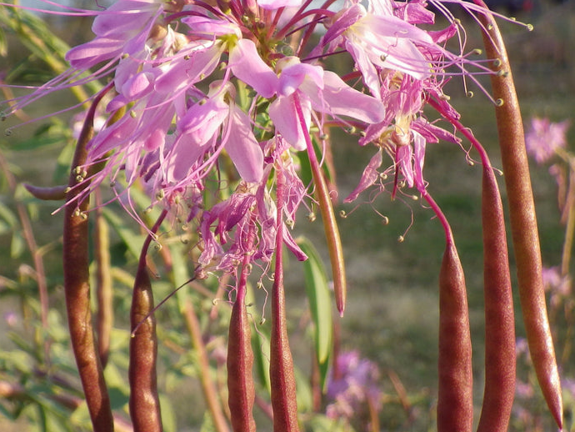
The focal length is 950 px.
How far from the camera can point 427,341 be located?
12.8 feet

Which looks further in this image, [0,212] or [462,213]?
[462,213]

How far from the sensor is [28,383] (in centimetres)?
120

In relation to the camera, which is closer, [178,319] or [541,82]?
[178,319]

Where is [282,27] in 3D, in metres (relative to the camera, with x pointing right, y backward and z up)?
(0.00, -0.50, 0.10)

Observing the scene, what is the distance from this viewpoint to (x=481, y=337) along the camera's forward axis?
3875 millimetres

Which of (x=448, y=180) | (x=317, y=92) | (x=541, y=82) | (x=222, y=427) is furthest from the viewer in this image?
(x=541, y=82)

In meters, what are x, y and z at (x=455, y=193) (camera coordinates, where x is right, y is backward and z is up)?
(1.14, -6.48, 0.15)

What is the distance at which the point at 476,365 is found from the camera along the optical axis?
3733mm

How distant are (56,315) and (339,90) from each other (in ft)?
4.52

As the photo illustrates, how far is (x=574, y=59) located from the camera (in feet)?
37.0

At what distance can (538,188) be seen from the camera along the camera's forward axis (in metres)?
6.58

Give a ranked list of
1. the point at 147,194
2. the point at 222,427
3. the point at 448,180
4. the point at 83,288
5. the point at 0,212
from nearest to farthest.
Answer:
the point at 83,288, the point at 147,194, the point at 222,427, the point at 0,212, the point at 448,180

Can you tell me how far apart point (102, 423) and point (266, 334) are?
1.82 ft

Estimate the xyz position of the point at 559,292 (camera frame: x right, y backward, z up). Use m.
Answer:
(0.61, -2.15, -0.17)

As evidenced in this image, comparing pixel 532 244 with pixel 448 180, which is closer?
pixel 532 244

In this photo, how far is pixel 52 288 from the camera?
2.34 metres

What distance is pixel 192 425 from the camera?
3201 millimetres

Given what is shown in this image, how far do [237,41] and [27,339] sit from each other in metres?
1.52

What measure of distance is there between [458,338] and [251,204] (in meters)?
0.13

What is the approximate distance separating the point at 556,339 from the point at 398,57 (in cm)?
306

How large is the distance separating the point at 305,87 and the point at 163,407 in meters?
0.81

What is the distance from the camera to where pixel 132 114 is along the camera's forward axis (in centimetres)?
50
